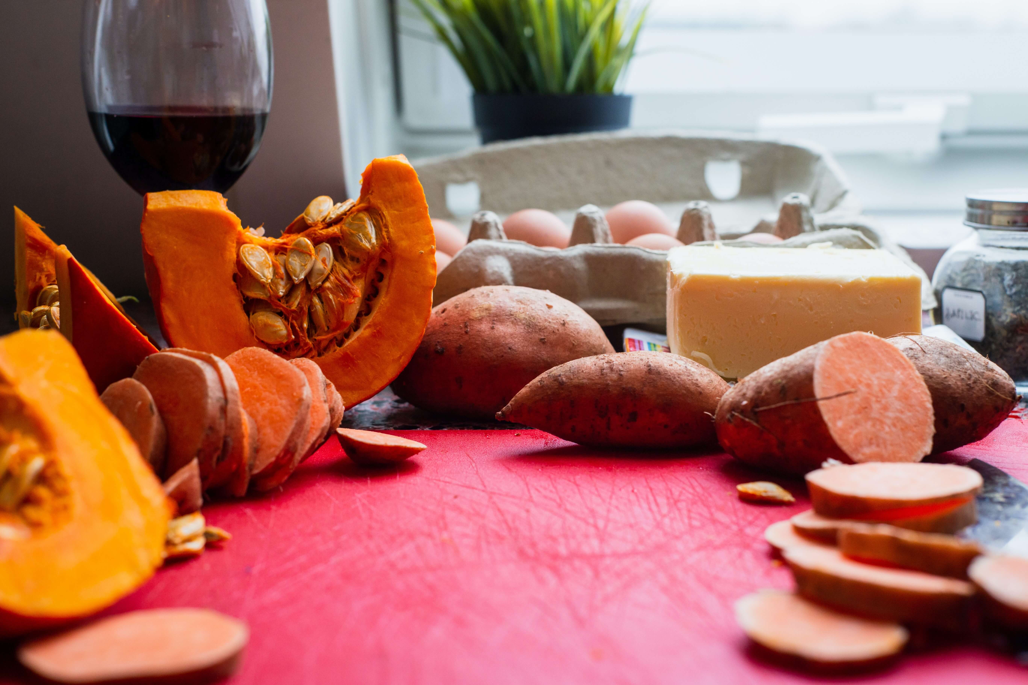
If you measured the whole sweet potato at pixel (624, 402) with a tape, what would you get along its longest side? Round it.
Roughly 10 cm.
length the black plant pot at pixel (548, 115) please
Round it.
Roughly 11 cm.
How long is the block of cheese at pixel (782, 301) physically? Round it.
Roughly 12 cm.
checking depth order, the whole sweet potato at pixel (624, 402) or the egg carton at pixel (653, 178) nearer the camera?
The whole sweet potato.
